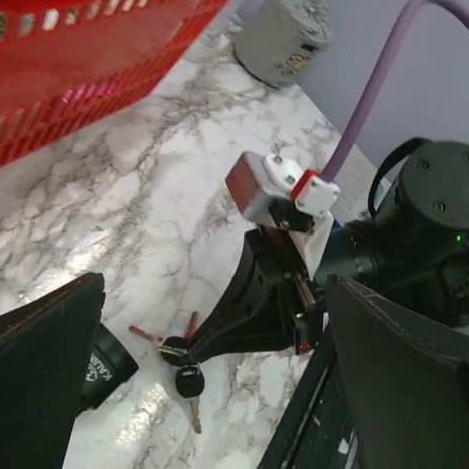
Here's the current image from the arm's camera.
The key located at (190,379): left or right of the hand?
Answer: Left.
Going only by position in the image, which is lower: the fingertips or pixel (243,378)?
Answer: Pixel (243,378).
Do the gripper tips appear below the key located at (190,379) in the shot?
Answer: No.
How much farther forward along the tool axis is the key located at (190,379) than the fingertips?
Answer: 4.3 cm.
